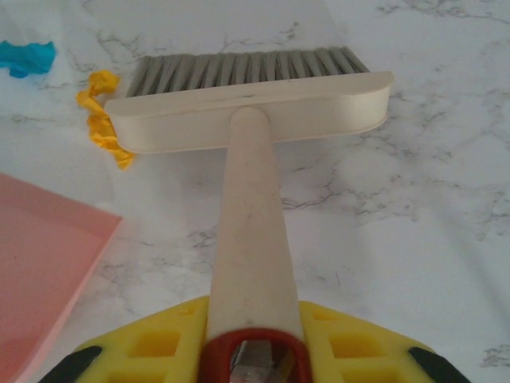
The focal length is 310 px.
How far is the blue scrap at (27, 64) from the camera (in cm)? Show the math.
True size: about 2.4 cm
Opposite edges: (27, 76), (28, 44)
Size in the image = sqrt((28 - 27)^2 + (76 - 44)^2) = 32 px
Depth = focal length * true size / size in the image = 310 * 2.4 / 32 = 23.2 cm
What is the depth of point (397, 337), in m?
0.069
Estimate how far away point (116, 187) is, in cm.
21.7
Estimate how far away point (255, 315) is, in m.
0.072
